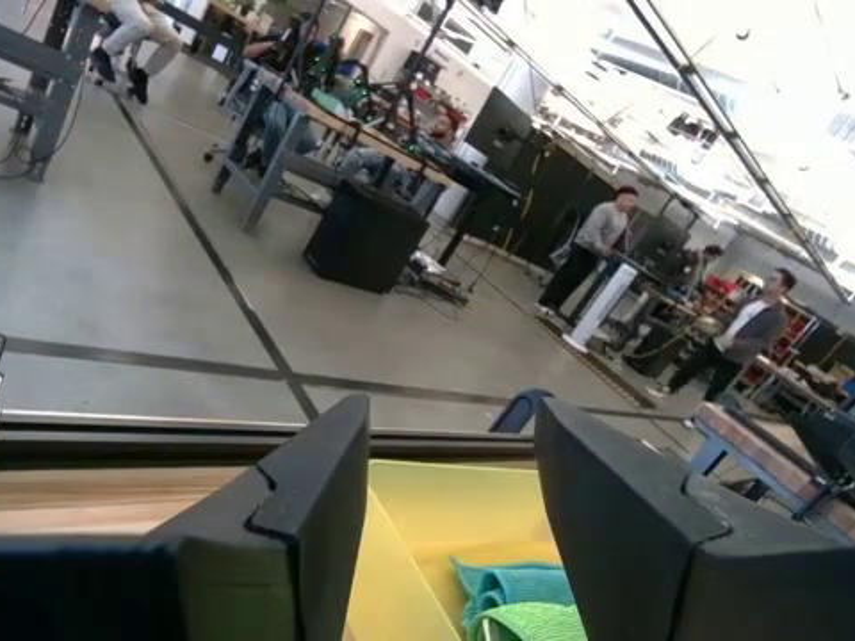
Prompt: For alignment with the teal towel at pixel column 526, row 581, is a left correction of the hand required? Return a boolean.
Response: False

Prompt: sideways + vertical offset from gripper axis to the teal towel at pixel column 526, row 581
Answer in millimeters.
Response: It's 61 mm to the right and 216 mm down.

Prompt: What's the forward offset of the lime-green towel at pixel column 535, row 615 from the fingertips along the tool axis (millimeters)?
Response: Approximately 131 mm.

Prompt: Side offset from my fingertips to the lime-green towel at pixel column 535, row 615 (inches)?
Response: Best guess: 2.1 in to the right.

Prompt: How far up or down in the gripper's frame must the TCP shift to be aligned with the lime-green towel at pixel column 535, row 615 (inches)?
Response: It's 7.3 in down.

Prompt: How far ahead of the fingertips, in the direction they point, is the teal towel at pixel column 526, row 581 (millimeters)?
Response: The teal towel at pixel column 526, row 581: 186 mm.

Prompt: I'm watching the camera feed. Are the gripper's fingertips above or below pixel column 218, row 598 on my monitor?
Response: The gripper's fingertips appear above pixel column 218, row 598 in the picture.

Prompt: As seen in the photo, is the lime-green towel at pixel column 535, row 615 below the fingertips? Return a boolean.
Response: True.

